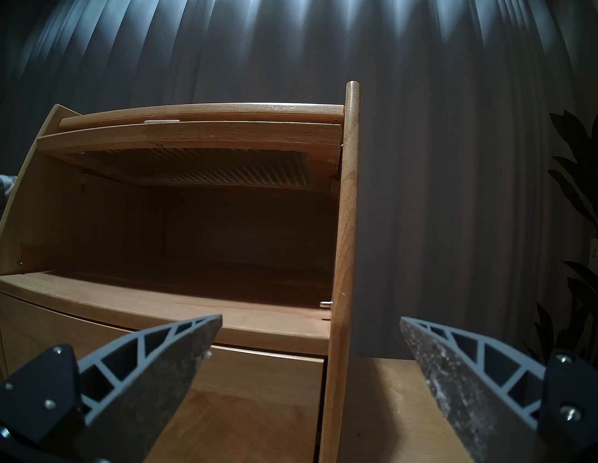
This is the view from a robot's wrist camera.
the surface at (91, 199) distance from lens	37.9 cm
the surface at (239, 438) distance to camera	18.0 cm
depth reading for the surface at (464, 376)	6.3 cm
